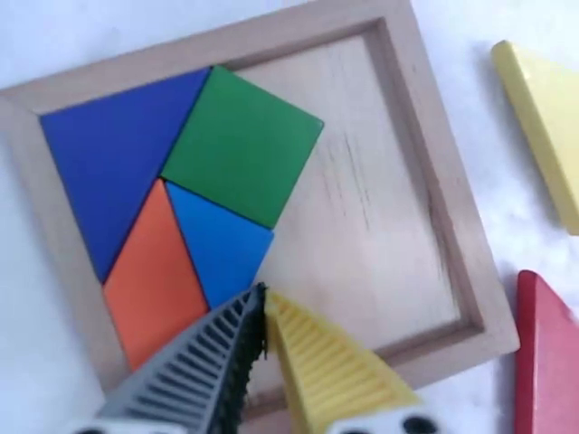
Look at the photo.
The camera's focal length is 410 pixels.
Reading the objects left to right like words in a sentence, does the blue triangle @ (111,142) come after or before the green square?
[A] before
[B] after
A
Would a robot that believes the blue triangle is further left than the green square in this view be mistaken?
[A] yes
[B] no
B
